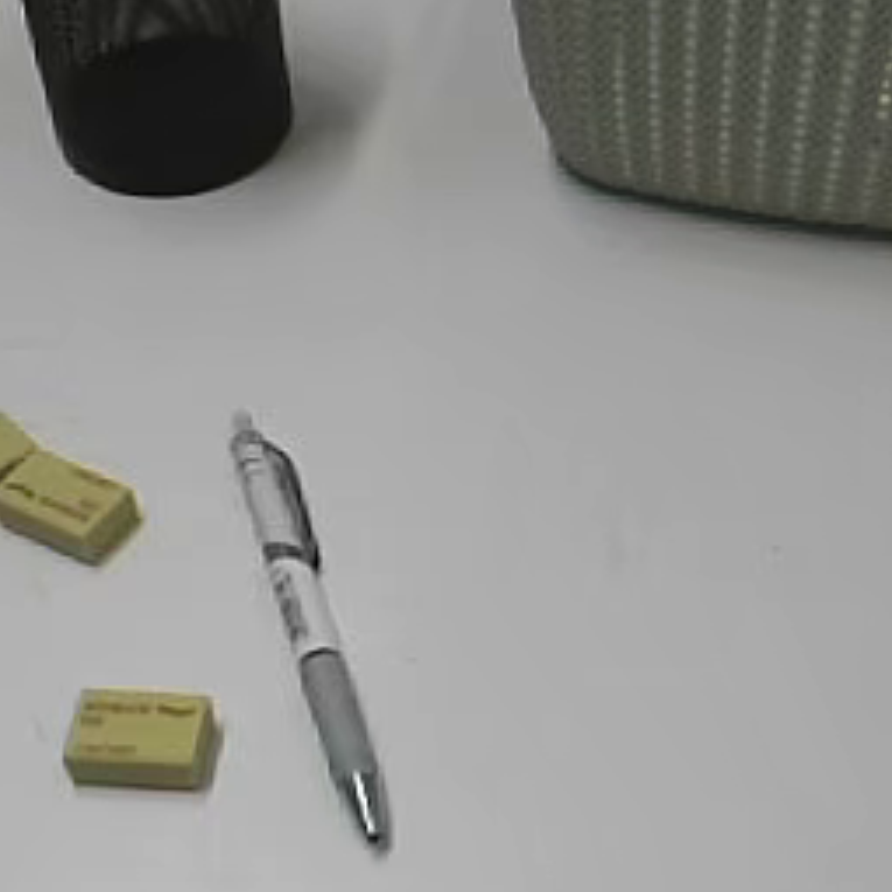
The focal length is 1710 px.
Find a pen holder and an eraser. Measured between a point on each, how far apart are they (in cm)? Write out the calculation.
Pen holder: at (159, 36), depth ≈ 47.9 cm
Eraser: at (127, 736), depth ≈ 38.5 cm
Difference in the image plane ≈ 19.3 cm
Depth difference = 47.9 - 38.5 = 9.4 cm
Total distance = √(difference in the image plane² + depth difference²) = √(19.3² + 9.4²) = 21.5 cm
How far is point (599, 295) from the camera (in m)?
0.484
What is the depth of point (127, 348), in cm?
47.7
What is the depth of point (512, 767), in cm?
38.8
